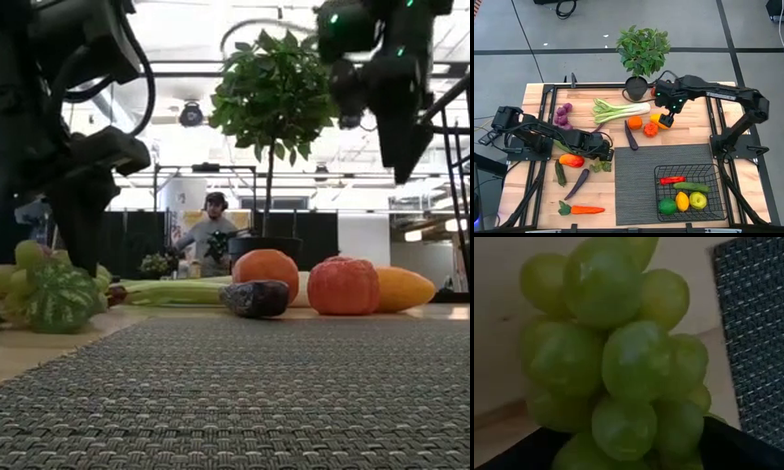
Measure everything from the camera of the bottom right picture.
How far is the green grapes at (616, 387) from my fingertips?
0.041 meters

